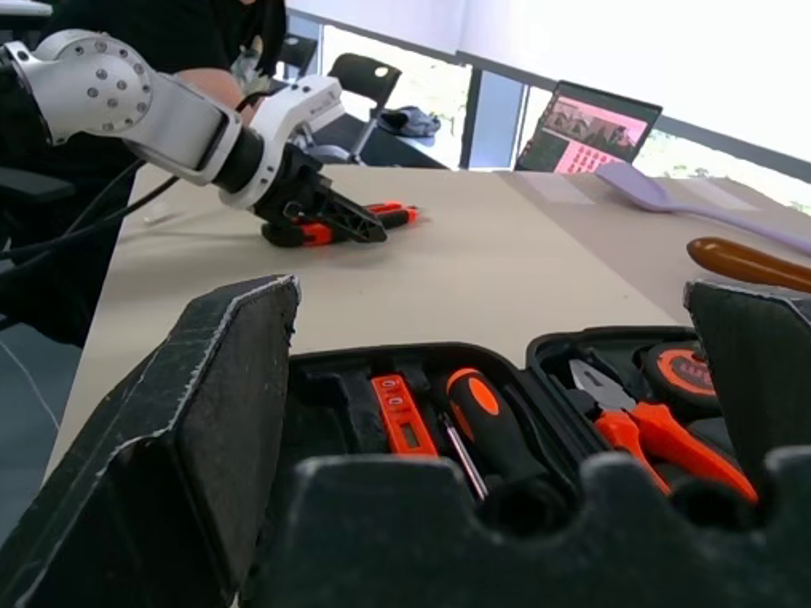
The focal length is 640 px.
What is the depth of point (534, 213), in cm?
65.4
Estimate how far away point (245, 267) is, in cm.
44.8
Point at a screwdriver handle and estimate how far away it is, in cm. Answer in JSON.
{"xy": [486, 420], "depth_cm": 29.3}
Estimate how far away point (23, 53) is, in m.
0.340
